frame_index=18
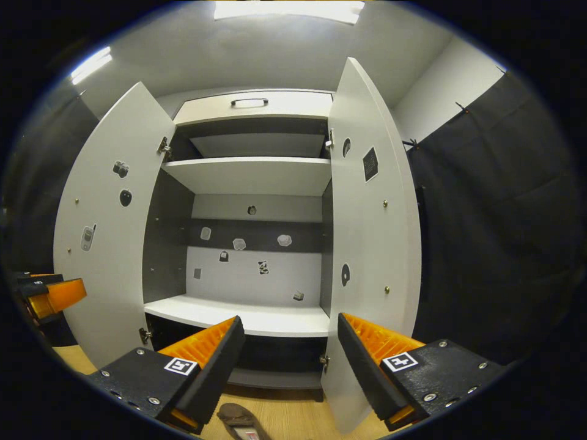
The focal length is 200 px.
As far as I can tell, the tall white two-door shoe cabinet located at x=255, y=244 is 67.1 cm from the camera.
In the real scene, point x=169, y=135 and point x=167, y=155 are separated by 7.0 cm, point to point.
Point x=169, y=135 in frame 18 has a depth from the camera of 42.2 cm.
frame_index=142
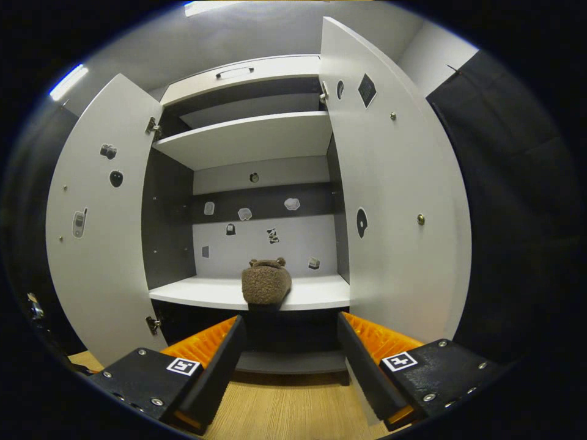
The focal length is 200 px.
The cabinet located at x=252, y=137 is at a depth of 47.2 cm.
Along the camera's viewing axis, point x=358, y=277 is 27.3 cm out.
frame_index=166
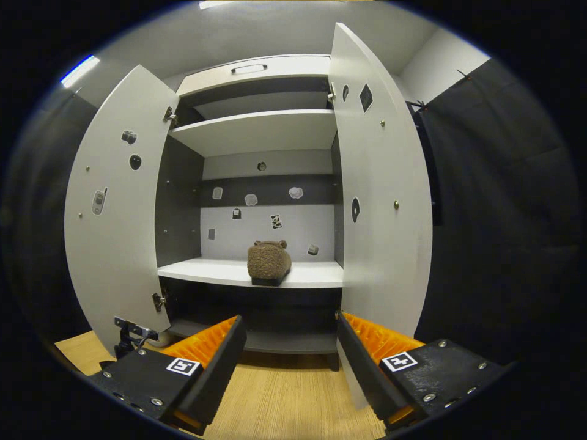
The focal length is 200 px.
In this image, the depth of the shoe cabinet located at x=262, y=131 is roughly 51.6 cm.
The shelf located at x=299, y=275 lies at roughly 43.9 cm from the camera.
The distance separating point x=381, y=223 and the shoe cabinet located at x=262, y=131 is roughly 47.3 cm.
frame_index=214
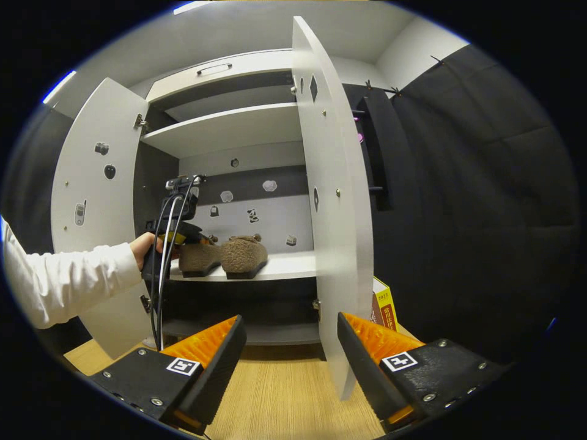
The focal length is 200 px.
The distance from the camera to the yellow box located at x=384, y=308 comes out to 41.7 cm.
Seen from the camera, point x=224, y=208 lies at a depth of 68.6 cm.
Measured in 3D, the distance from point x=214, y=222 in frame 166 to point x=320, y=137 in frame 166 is 50.9 cm.
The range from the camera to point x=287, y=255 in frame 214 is 59.7 cm.
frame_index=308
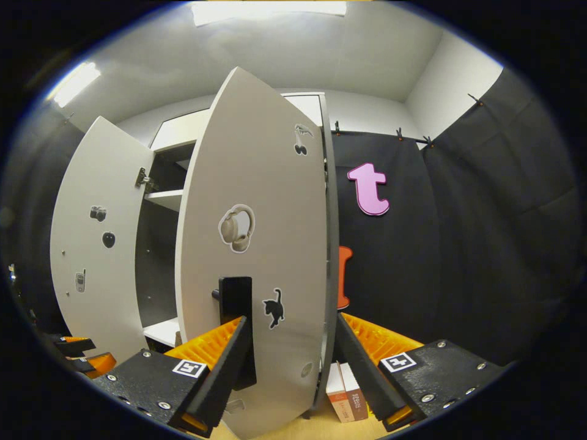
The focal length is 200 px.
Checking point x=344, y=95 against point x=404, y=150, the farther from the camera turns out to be point x=344, y=95.
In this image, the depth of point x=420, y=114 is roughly 130.4 cm.
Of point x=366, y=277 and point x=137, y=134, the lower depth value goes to point x=366, y=277.
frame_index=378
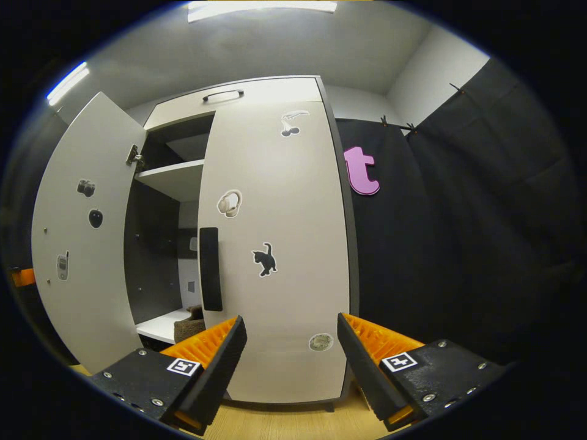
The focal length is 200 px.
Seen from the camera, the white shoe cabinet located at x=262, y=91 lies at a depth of 39.6 cm.
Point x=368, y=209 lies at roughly 78.2 cm from the camera.
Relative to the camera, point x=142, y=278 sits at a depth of 38.1 cm.
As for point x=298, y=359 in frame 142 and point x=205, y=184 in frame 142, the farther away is point x=205, y=184 in frame 142.
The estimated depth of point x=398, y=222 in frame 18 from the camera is 17.8 cm.
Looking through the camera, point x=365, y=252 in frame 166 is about 24.9 cm away.
